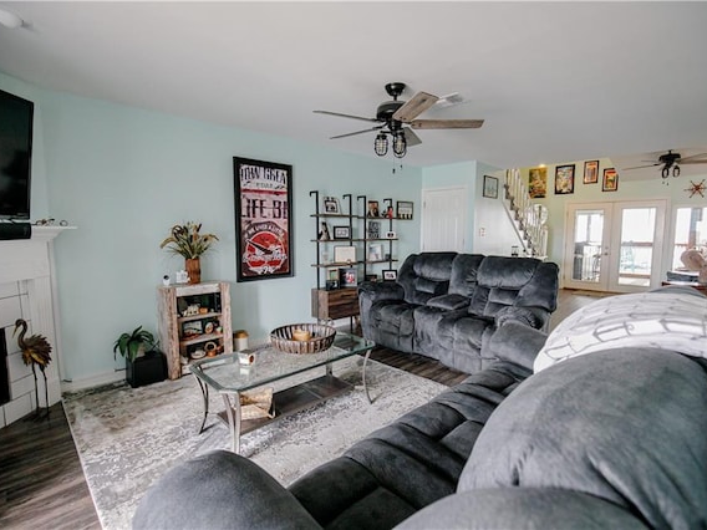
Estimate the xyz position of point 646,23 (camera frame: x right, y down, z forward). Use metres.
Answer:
(1.57, -1.30, 1.88)

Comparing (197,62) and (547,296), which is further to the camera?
(547,296)

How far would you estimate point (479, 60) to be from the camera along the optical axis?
89.5 inches

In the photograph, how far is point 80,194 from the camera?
2.86 meters

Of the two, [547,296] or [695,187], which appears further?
[695,187]

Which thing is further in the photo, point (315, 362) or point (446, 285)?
point (446, 285)

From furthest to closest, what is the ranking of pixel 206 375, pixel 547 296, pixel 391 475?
pixel 547 296 → pixel 206 375 → pixel 391 475

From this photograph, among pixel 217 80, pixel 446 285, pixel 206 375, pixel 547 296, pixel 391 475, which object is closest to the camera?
pixel 391 475

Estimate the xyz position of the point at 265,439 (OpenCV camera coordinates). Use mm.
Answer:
(-552, 1096, 2184)

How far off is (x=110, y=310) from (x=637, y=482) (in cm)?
358

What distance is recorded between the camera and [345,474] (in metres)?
1.10

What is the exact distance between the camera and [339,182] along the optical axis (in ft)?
15.5

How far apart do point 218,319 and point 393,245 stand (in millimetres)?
3026

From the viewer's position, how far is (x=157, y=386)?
9.61ft

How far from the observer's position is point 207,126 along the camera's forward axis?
138 inches

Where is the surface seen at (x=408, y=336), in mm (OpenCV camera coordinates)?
(571, 739, 3608)

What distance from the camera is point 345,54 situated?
2.19 meters

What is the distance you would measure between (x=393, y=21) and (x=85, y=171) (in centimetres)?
268

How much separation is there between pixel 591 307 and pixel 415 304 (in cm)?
253

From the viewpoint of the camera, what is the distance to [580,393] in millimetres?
632

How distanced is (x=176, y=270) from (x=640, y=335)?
3.50m

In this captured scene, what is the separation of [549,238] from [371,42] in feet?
25.5

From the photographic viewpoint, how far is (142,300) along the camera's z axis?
3.19m
